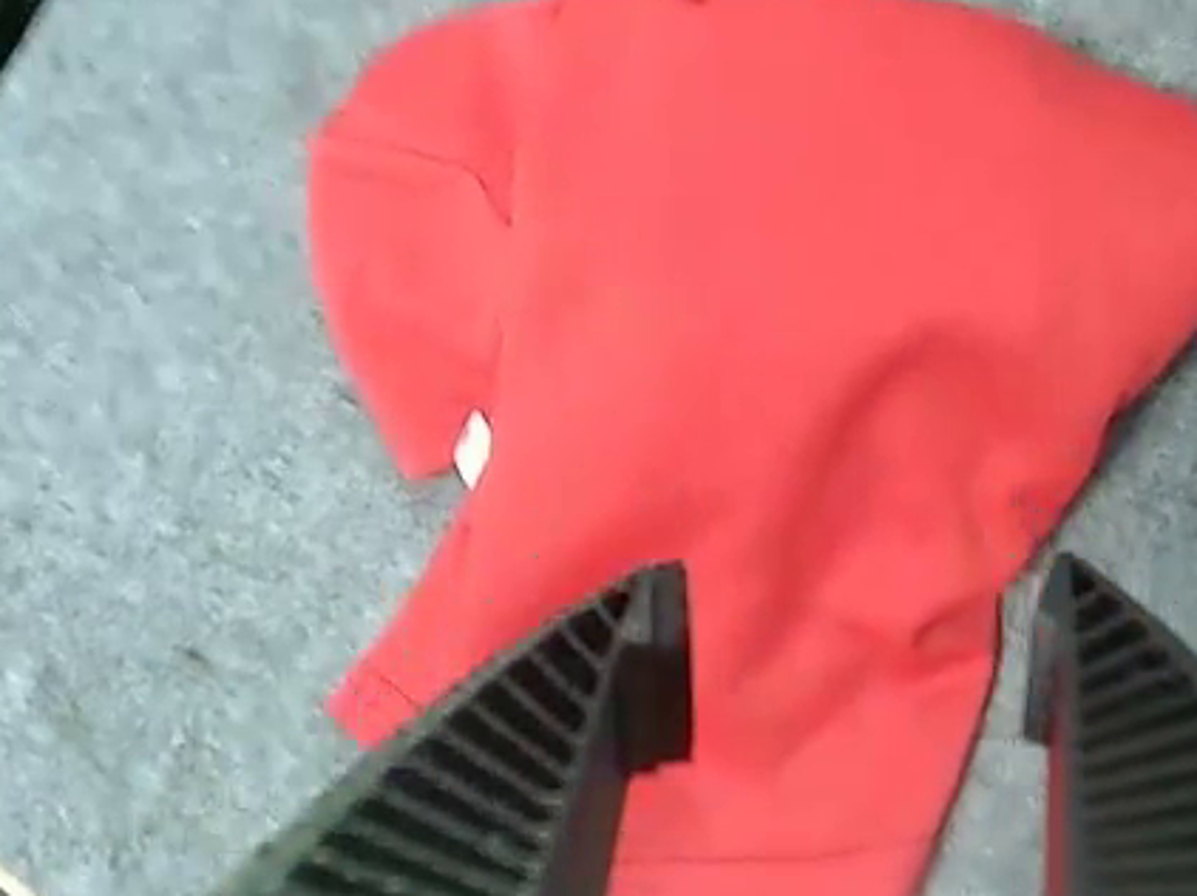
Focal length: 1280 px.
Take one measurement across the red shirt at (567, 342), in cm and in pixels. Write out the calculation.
Actual size ≈ 20.2 cm
Edge pixels: (307, 211), (1021, 572)
Apparent size = √((1021 − 307)² + (572 − 211)²) = 800 px
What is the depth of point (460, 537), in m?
0.321
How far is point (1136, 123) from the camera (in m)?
0.272
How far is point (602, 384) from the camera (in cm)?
27.1
